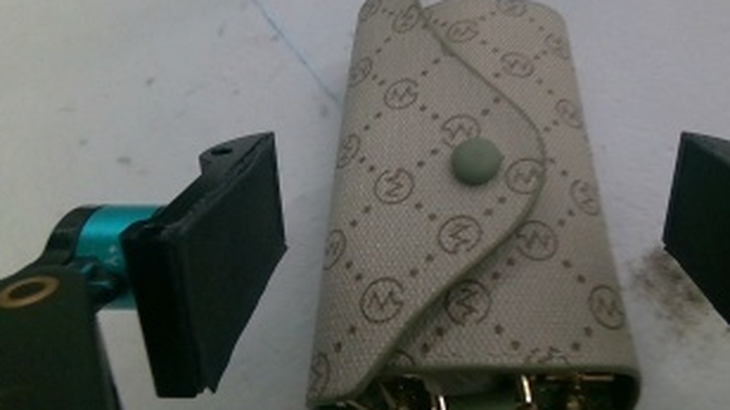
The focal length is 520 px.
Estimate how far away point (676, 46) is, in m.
0.168
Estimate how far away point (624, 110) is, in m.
0.153
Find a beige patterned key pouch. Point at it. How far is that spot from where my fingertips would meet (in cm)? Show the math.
Where the fingertips would meet: pixel (472, 190), depth ≈ 11.4 cm
Beige patterned key pouch: pixel (472, 340), depth ≈ 9.1 cm
Ahead = object depth − fingertip depth = 9.1 − 11.4 = -2.3 cm
Right of the fingertips ≈ -0.2 cm
Down from the fingertips ≈ 2.5 cm
Straight-line distance = √(ahead² + right² + down²) = √((-2.3)² + (-0.2)² + 2.5²) = 3.4 cm
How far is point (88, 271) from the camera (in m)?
0.069
